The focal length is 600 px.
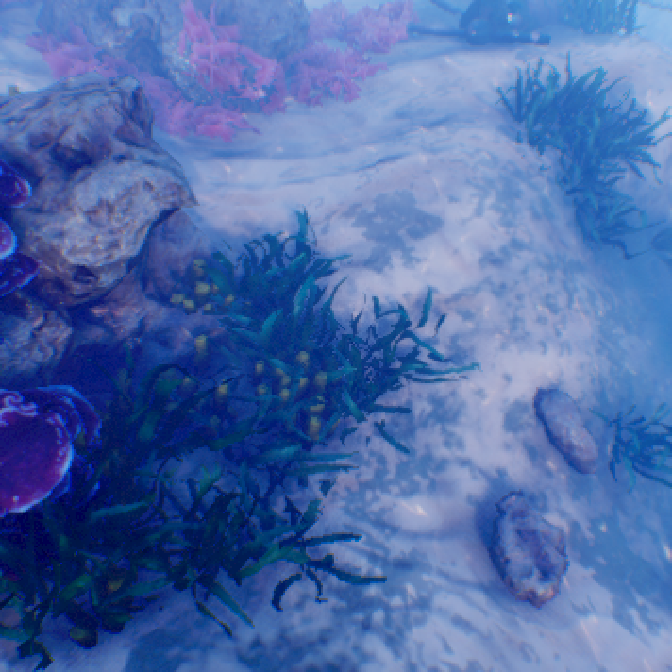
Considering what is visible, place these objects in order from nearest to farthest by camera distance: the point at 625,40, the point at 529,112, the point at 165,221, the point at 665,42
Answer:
1. the point at 165,221
2. the point at 529,112
3. the point at 625,40
4. the point at 665,42

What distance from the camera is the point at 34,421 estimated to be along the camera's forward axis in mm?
4717

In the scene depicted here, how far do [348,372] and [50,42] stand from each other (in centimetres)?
857

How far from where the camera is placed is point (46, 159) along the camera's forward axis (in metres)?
5.94

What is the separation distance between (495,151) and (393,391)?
475cm

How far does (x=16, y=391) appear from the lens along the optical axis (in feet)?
16.2

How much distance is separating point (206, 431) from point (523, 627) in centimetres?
395

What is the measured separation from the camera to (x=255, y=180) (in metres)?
10.0

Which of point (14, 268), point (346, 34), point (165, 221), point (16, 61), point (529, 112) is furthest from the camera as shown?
point (346, 34)

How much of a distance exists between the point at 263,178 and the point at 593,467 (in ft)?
22.4

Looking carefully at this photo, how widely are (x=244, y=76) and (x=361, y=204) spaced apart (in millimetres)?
4108

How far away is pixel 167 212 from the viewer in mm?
6219

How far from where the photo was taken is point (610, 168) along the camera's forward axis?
10175 millimetres

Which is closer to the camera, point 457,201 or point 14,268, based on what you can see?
point 14,268

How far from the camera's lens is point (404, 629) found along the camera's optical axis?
555 centimetres

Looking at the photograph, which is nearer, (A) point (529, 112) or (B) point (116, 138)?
(B) point (116, 138)

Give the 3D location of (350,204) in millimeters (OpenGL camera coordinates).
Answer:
(244, 1999, -9187)

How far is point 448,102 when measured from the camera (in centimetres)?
1107

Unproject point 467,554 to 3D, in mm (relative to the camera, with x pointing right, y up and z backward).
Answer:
(1501, -2461, -6755)

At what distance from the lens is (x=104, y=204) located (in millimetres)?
5618

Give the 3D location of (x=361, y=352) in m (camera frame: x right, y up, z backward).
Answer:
(0.36, -0.21, -7.99)

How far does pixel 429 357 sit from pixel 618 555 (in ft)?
11.9

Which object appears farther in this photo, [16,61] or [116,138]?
[16,61]
